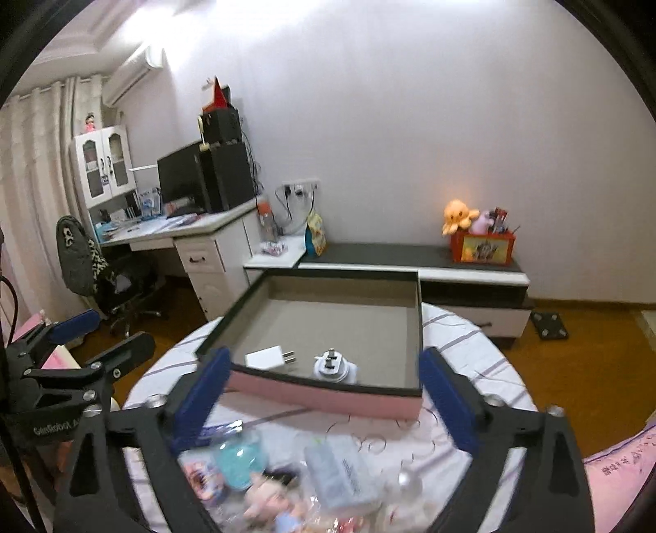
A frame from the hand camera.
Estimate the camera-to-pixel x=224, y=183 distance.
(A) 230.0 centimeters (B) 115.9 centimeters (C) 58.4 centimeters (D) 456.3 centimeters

(B)

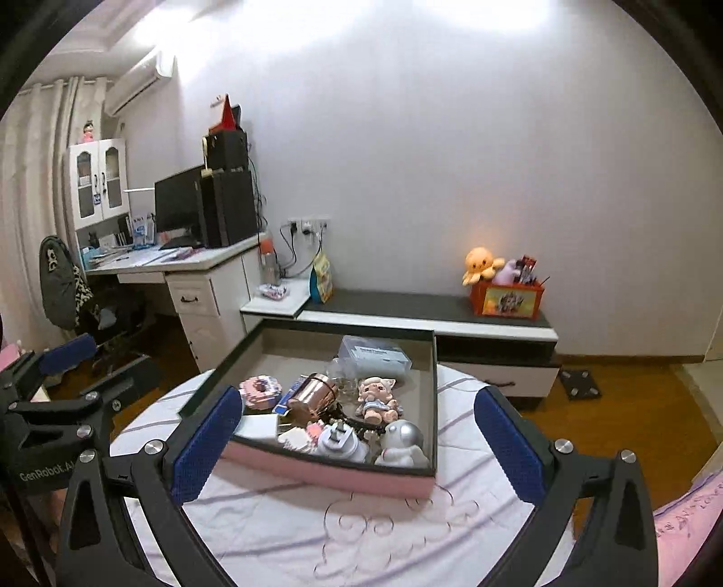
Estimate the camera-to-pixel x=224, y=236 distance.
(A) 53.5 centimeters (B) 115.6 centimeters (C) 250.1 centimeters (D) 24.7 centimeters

(B)

